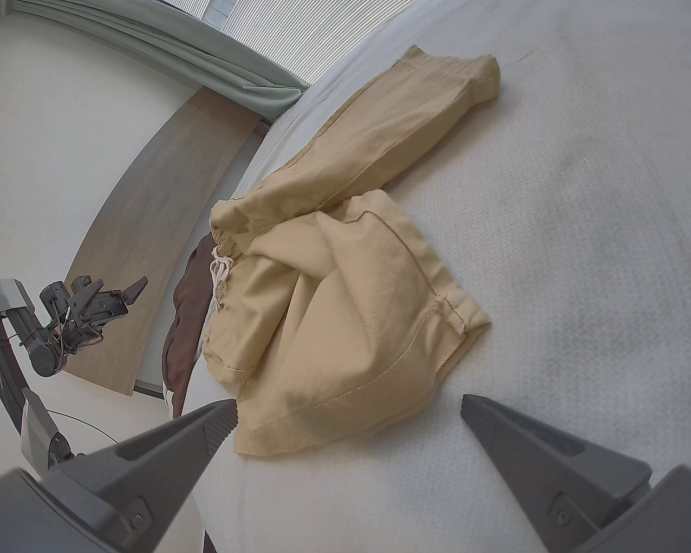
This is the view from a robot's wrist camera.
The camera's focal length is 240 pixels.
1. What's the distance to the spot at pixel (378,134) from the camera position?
14.4 cm.
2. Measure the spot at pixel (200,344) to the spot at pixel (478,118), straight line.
50.6 cm.
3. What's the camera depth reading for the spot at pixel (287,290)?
19.2 cm.
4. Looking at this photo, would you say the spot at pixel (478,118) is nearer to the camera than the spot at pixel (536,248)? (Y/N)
N.
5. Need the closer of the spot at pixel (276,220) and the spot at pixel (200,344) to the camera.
The spot at pixel (276,220).
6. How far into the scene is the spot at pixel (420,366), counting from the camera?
8.2 cm.
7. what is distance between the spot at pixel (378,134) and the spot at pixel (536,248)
11.8 cm.
